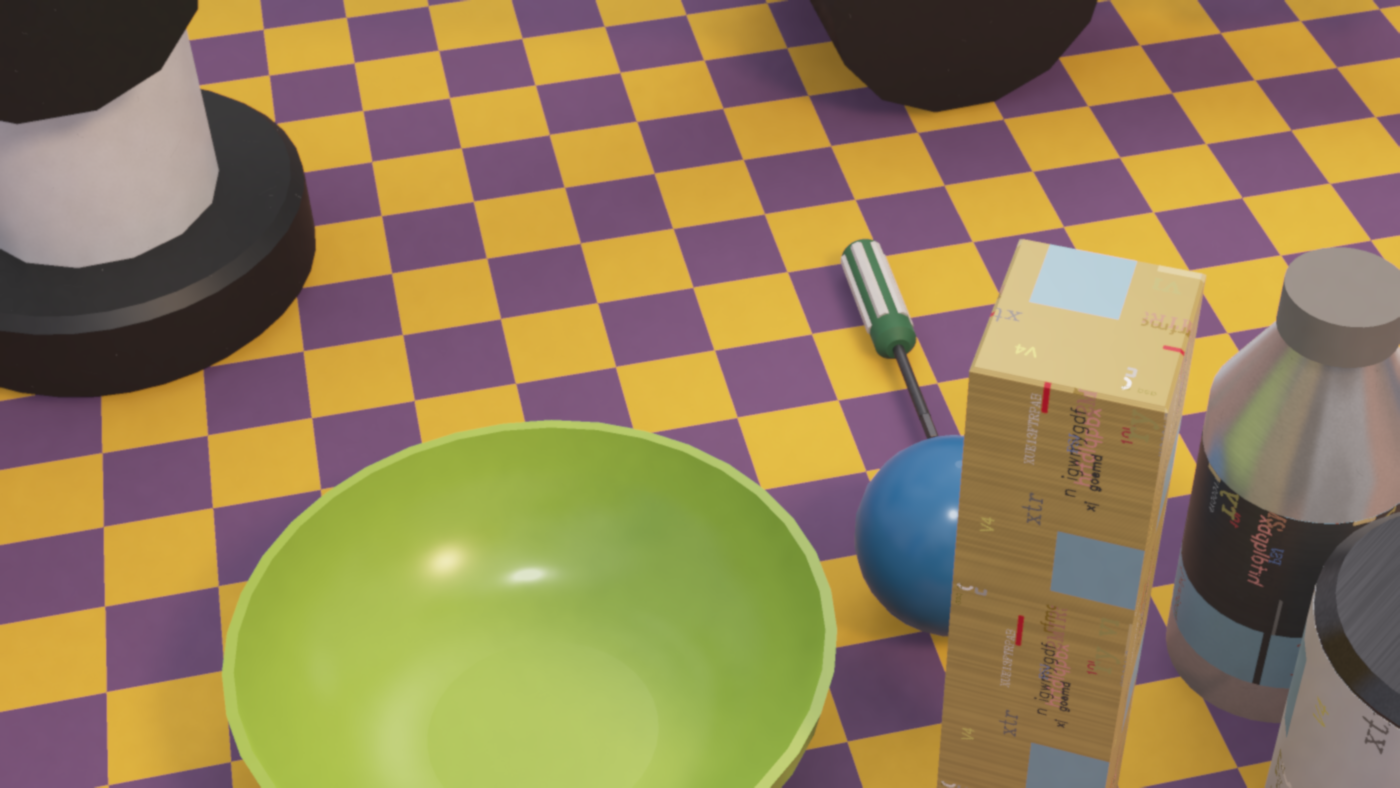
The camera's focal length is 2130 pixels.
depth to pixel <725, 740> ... 0.574m.
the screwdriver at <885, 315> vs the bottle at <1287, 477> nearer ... The bottle.
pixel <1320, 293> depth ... 0.511m.
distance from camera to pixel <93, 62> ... 0.621m.
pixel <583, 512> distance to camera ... 0.620m.
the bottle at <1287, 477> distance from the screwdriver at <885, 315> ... 0.194m.
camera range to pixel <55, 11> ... 0.608m.
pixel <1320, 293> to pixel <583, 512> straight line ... 0.221m.
